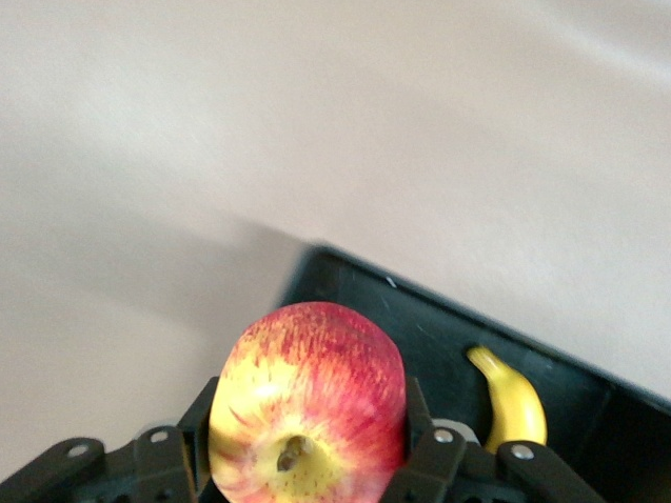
(1) distance from camera to the small apple at (310, 405)? Measure in cm.
Solution: 11.4
(2) Is the surface at (364, 283) at less than 20cm from the camera? (yes/no)
Solution: No.
(3) Quick one: depth of the surface at (355, 22)? Measure in cm.
Solution: 33.2
(4) In this picture, how far from the camera is the surface at (113, 453)? Measure in cm.
Solution: 11.4
(5) Looking at this photo, what's the depth of the surface at (130, 329)? Measure in cm.
Solution: 34.4
